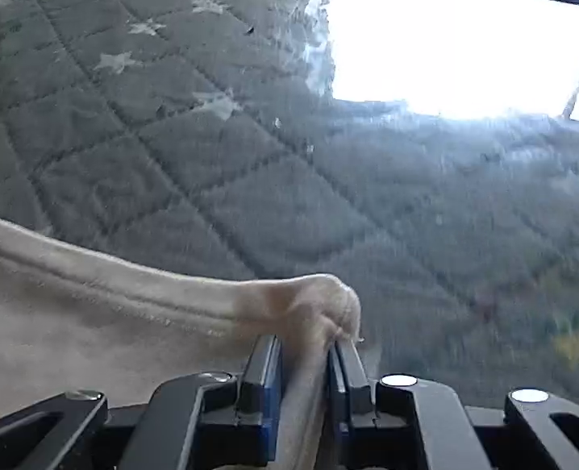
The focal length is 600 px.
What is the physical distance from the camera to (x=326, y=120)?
27.0 centimetres

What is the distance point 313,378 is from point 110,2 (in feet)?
1.040

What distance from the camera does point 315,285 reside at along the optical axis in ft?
0.497

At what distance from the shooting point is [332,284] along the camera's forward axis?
152 mm

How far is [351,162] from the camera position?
247 millimetres

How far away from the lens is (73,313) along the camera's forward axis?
0.160m

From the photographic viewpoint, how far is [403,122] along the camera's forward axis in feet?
0.895

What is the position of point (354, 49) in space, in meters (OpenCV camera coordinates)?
(0.036, -0.104, 0.324)

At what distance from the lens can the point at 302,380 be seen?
5.38 inches

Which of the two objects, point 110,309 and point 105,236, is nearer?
point 110,309

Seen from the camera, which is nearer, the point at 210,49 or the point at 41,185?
the point at 41,185

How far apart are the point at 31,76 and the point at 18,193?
0.332 feet

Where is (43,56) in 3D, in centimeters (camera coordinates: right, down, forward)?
(-13.9, -9.9, 30.6)

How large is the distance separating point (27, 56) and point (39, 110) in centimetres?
6.4

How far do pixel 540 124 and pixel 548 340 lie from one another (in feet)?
0.452

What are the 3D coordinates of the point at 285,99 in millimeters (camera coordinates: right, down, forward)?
(-2, -64, 280)

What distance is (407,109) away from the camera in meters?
0.281

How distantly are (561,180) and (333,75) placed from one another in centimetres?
12.6

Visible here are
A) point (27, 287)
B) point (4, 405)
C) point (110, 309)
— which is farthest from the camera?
point (27, 287)

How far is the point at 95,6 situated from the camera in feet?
1.175

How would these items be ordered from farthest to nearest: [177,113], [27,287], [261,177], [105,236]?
[177,113]
[261,177]
[105,236]
[27,287]

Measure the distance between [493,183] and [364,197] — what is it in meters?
0.058

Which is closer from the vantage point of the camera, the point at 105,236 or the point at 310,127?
the point at 105,236
